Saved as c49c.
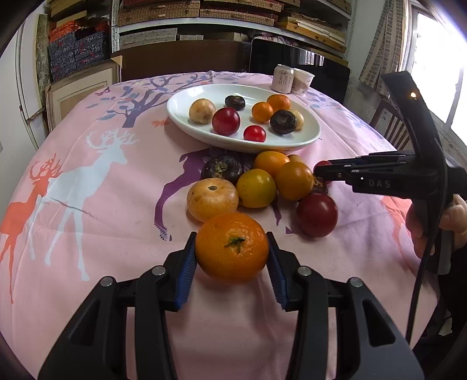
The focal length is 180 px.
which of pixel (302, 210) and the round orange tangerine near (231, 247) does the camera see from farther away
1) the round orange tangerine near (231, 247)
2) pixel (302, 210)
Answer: 2
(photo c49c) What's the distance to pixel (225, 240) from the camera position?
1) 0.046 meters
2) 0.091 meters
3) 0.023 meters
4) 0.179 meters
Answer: 2
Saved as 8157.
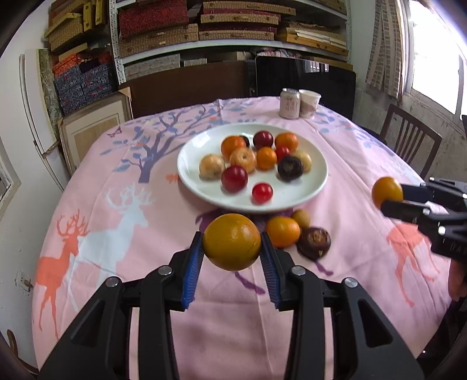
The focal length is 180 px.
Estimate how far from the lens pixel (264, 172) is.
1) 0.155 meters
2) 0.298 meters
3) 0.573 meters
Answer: 2
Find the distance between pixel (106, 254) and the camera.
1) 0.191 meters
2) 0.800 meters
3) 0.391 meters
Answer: 1
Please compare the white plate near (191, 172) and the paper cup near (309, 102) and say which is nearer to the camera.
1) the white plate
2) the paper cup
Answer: 1
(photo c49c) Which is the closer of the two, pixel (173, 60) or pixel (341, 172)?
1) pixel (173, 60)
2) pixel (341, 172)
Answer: 2
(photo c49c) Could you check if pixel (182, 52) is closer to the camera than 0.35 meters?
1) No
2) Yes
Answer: 1
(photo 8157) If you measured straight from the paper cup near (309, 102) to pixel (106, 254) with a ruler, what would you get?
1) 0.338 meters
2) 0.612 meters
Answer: 2
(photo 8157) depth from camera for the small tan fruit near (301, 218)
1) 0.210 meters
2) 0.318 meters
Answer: 1
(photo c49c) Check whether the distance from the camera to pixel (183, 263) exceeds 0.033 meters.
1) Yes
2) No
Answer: 1
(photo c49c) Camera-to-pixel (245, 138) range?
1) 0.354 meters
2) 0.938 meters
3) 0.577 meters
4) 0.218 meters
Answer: 4
